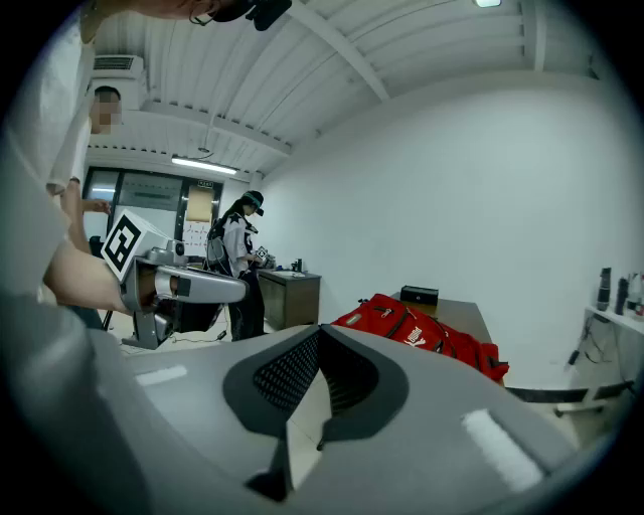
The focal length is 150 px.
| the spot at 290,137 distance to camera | 213 cm. |
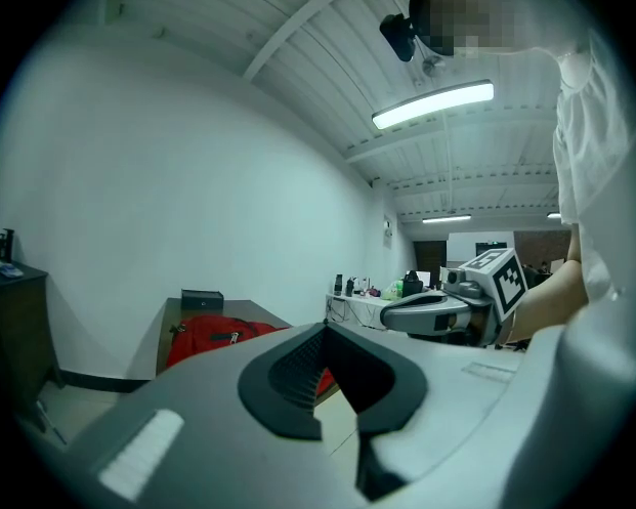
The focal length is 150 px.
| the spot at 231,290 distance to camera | 104 cm. |
